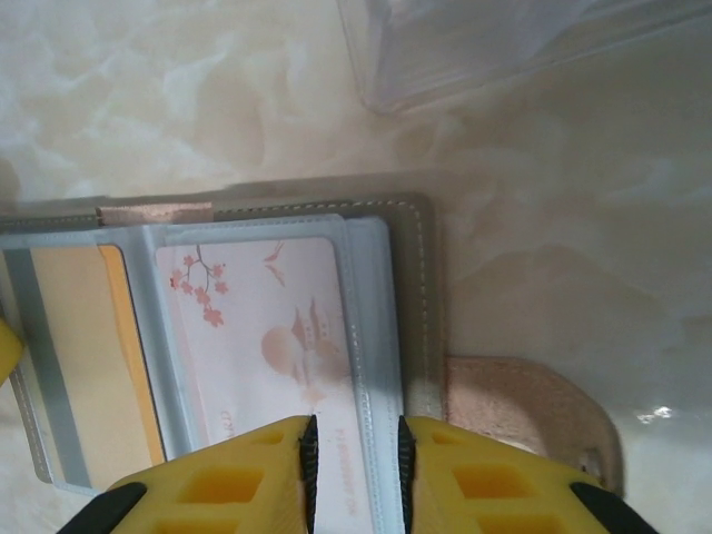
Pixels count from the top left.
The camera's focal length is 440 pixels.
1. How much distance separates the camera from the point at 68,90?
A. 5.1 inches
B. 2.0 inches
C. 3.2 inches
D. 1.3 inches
A
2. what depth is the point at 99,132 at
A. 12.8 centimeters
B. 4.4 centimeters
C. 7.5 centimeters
A
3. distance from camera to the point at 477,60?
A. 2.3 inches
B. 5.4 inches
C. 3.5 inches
C
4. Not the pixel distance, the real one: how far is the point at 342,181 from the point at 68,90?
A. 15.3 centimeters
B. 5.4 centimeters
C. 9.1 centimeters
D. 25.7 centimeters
C
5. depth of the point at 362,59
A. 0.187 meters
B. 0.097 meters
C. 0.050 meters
B
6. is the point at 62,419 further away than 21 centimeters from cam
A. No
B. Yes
A
